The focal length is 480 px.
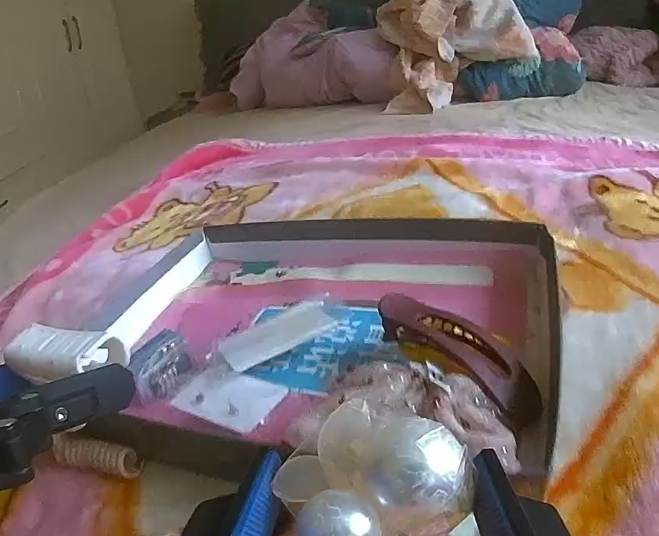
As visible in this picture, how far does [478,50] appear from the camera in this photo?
1044 millimetres

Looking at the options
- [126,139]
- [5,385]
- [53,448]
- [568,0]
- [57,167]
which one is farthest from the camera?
[126,139]

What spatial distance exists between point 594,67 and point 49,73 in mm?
2596

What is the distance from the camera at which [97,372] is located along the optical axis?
0.167 m

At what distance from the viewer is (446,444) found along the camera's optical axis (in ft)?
0.314

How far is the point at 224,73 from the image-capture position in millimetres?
2140

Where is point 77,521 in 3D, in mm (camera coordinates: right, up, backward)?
(-142, -130, -205)

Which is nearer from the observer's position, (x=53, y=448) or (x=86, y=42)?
(x=53, y=448)

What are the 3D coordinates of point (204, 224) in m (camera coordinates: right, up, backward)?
(-0.149, 0.055, -0.556)

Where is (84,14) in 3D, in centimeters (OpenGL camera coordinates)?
(-148.8, 157.8, -229.9)

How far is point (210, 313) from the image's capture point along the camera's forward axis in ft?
1.202

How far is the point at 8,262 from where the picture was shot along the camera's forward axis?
746 millimetres

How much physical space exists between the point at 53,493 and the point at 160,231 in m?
0.409

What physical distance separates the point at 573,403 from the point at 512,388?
1.72 inches

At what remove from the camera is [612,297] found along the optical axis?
0.290m

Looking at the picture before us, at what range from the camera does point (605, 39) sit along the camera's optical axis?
1273mm

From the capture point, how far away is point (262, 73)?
1535 millimetres

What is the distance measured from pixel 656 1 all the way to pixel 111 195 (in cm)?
194.8

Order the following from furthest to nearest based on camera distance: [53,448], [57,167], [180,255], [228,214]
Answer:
[57,167] → [228,214] → [180,255] → [53,448]

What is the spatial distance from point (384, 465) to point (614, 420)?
171 millimetres

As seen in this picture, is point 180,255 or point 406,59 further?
point 406,59

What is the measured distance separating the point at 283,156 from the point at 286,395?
0.564m

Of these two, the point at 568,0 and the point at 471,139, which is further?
the point at 568,0
